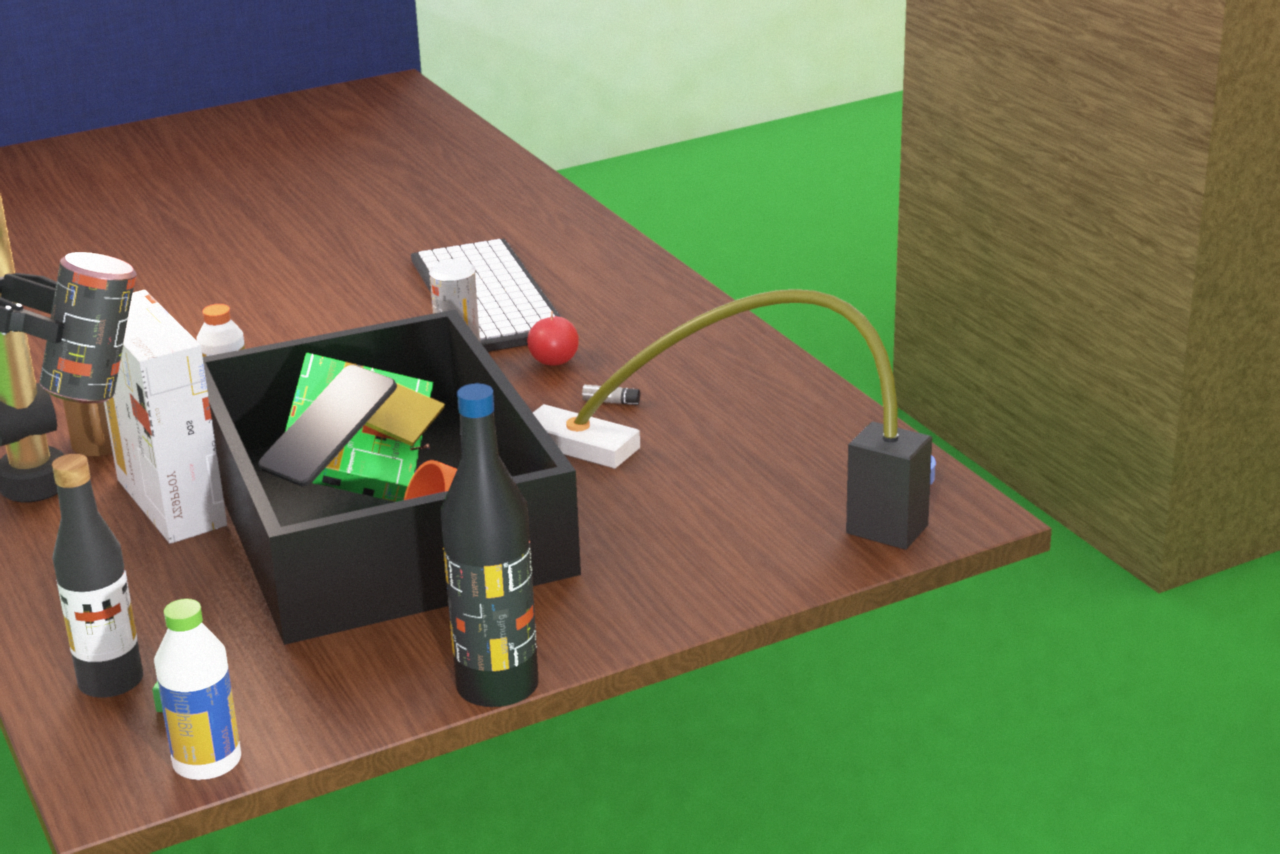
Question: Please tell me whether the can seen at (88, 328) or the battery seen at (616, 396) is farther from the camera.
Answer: battery

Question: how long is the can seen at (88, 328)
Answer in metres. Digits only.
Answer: 0.13

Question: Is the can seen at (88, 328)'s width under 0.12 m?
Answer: yes

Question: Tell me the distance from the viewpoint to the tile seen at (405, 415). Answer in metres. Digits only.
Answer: 2.11

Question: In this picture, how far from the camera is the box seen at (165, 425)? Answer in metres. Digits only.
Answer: 2.02

